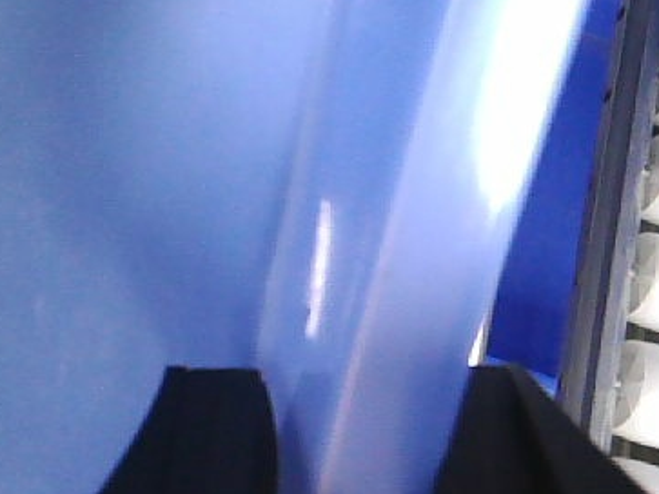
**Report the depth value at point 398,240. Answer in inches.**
Estimated at 3.9 in.

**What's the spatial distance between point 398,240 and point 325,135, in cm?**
Looks like 9.3 cm.

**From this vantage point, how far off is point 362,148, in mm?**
The camera is 108 mm from point 362,148.

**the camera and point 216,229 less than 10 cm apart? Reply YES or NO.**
NO

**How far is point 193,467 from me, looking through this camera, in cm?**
Somewhere near 9.1 cm.

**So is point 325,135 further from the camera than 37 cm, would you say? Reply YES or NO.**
NO

